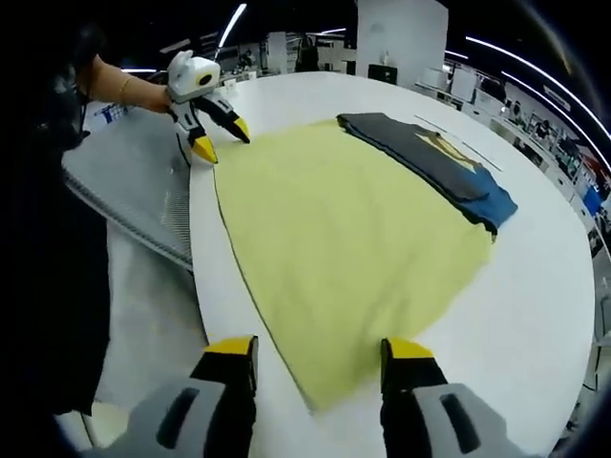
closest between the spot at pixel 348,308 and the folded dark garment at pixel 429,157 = the spot at pixel 348,308
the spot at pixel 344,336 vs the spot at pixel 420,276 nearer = the spot at pixel 344,336
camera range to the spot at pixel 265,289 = 14.0 centimetres
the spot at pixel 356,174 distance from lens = 22.3 centimetres
